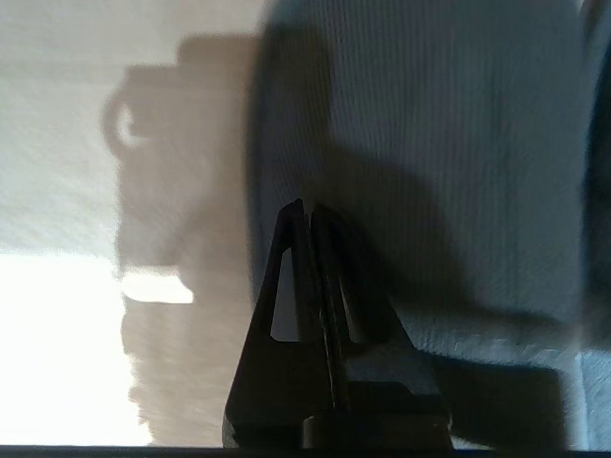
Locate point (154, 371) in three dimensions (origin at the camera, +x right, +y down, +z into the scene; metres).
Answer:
(-0.059, 0.056, 0.156)

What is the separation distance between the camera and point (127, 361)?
6.13 inches

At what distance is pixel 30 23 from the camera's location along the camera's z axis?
13.6cm

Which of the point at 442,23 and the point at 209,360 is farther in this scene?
the point at 209,360

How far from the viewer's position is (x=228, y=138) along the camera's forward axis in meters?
0.14

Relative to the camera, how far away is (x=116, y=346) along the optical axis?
0.507 feet

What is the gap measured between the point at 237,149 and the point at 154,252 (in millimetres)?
49

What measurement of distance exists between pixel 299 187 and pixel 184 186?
1.63 inches

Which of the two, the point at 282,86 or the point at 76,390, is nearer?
the point at 282,86

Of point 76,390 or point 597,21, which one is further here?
point 76,390

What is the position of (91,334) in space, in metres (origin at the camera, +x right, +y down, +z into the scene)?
(-0.083, 0.041, 0.154)

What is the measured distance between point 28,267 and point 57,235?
0.70 inches

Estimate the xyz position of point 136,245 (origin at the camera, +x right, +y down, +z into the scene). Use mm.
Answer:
(-63, 6, 148)

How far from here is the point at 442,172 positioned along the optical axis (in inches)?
5.51

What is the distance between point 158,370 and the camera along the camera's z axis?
15.6 centimetres

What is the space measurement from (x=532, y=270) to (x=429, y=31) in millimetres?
89

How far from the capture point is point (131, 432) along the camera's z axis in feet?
0.53

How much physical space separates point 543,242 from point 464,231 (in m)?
0.03

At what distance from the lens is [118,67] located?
0.14 metres

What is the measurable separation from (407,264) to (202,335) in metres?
0.08

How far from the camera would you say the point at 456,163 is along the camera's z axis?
0.14m
